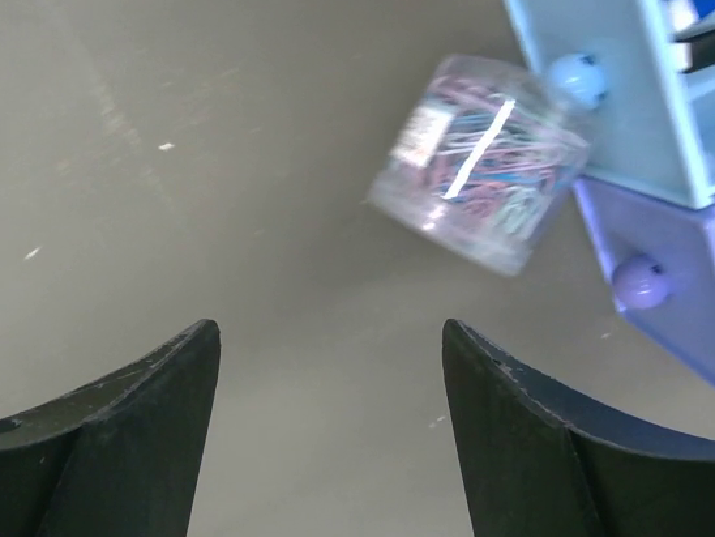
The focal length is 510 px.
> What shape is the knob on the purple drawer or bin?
Round, like a ball
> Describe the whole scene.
Two dark gripper fingers reach in from the bottom over a plain grey-brown surface with a few light specks and marks. Beyond them is a clear container of colourful, thin, wire-like items with a pale label. At the right edge are a light blue and a purple drawer or bin, each with a matching knob.
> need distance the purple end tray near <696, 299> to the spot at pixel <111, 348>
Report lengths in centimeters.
Approximately 21.9 centimetres.
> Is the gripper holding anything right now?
No, nothing
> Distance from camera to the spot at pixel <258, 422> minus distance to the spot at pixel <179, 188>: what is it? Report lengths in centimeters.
Approximately 3.4 centimetres.
